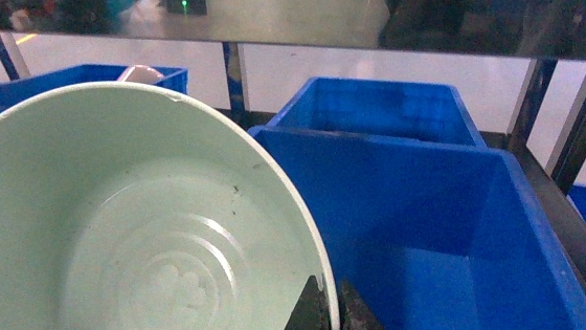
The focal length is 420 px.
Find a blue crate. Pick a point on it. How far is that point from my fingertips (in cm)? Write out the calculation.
Where the fingertips would meet: at (327, 289), depth ~ 10.1 cm
Blue crate: at (426, 112), depth ~ 95.9 cm
Ahead = object depth - fingertip depth = 95.9 - 10.1 = 85.8 cm
Right of the fingertips ~ 30.2 cm
Down from the fingertips ~ -21.0 cm
Total distance = sqrt(ahead**2 + right**2 + down**2) = sqrt(85.8**2 + 30.2**2 + (-21.0)**2) = 93.4 cm
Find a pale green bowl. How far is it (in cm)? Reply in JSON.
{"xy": [133, 248], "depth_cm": 14.1}
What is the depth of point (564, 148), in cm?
87.9
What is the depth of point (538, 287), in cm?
35.6
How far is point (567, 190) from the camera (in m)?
0.909
